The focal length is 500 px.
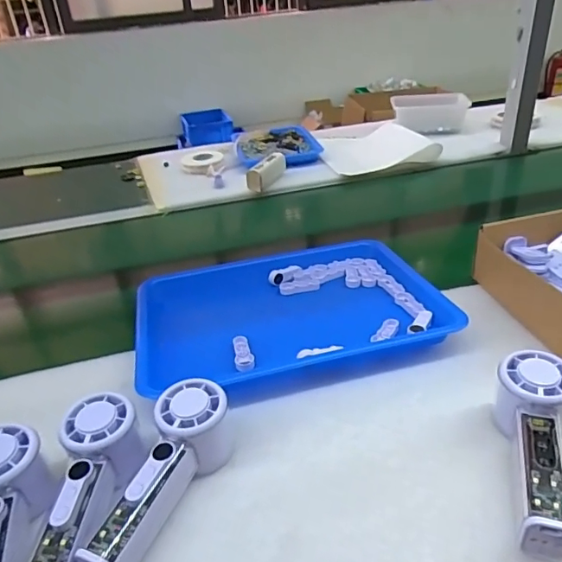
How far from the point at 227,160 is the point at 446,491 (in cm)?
81.3

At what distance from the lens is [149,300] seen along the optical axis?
0.600 meters

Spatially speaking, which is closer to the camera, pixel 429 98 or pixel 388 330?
pixel 388 330

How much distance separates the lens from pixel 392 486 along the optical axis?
390 millimetres

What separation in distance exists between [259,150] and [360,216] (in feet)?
0.925

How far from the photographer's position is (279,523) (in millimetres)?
366

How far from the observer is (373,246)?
0.683 meters

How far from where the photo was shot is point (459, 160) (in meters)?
1.015

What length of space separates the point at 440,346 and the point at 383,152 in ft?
2.006

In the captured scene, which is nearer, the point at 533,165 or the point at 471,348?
the point at 471,348

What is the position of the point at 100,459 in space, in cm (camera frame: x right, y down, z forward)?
(-13.5, 13.4, 37.5)

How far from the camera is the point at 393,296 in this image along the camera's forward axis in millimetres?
602

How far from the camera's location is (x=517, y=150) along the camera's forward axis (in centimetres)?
103.4

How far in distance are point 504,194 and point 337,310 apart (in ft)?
2.204

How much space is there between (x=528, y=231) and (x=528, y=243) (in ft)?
0.049

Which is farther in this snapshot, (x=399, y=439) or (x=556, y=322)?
(x=556, y=322)

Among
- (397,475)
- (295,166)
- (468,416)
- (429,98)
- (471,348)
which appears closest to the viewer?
(397,475)

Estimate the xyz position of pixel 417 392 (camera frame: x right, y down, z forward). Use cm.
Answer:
(12.9, 10.6, 47.5)

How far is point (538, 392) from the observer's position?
0.389 metres

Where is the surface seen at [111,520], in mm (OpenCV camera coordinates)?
(-116, 163, 340)

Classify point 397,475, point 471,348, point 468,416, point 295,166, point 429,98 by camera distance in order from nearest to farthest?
point 397,475 < point 468,416 < point 471,348 < point 295,166 < point 429,98

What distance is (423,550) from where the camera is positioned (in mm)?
344

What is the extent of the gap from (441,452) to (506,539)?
0.271ft
